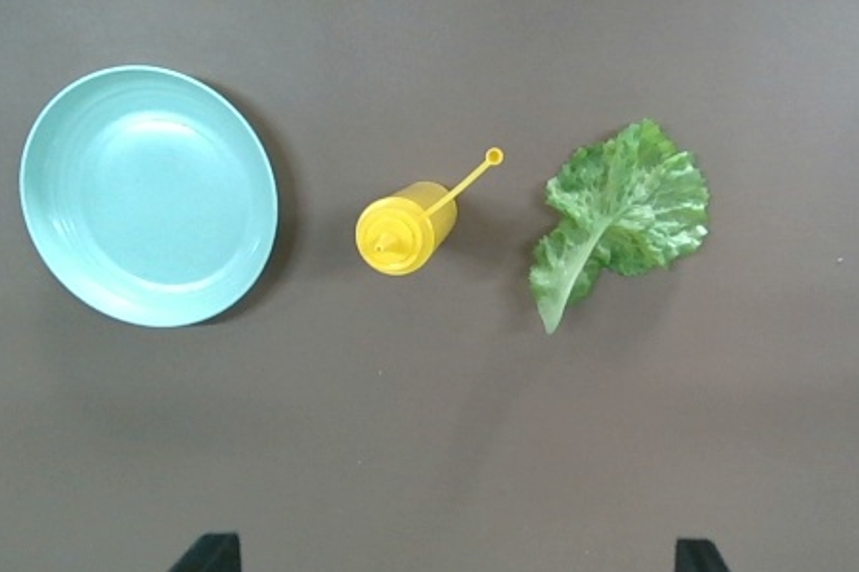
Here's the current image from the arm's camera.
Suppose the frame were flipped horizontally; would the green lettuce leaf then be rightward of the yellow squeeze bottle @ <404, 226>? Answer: No
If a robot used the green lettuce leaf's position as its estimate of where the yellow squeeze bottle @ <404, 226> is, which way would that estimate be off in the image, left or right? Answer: Right
